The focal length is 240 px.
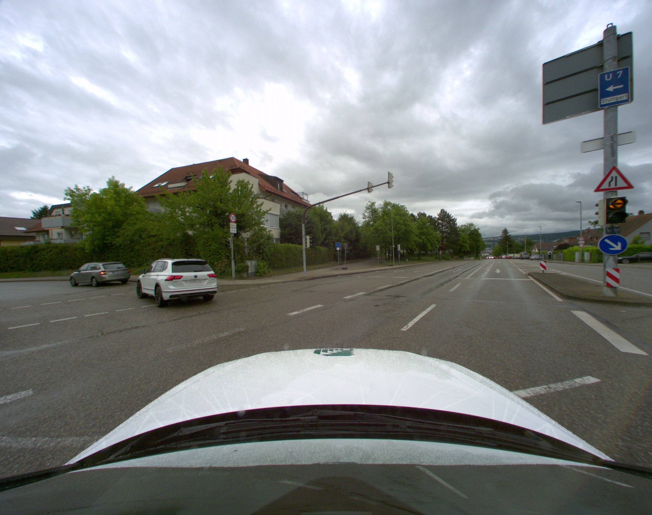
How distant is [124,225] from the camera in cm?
2249

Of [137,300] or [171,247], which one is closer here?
[137,300]

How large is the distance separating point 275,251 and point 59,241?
3137cm

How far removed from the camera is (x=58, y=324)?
6.28 meters

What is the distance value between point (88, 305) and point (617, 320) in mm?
15013

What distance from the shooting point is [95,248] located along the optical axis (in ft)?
77.6

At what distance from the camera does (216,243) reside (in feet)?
56.3

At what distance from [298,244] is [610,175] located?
2305cm

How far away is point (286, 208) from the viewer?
1404 inches

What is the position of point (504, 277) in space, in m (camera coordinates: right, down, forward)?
(10.48, 1.27, 14.71)

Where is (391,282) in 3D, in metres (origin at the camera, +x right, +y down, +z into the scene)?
(3.45, 1.48, 13.75)

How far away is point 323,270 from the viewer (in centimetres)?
2451

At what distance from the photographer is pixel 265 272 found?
61.0 ft

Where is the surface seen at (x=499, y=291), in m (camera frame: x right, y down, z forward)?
(6.49, 1.34, 9.35)

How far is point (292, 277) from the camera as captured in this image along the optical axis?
17.8 meters

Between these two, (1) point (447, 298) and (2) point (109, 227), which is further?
(2) point (109, 227)

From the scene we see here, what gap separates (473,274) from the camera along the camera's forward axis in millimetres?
17543

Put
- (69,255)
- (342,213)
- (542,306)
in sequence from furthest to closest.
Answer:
(342,213) → (69,255) → (542,306)

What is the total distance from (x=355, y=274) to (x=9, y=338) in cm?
1829

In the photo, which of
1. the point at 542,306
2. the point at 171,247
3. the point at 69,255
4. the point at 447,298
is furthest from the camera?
the point at 69,255

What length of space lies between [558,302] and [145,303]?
13.6 meters

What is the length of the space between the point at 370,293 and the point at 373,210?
2948 cm

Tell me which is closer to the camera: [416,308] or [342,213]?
[416,308]
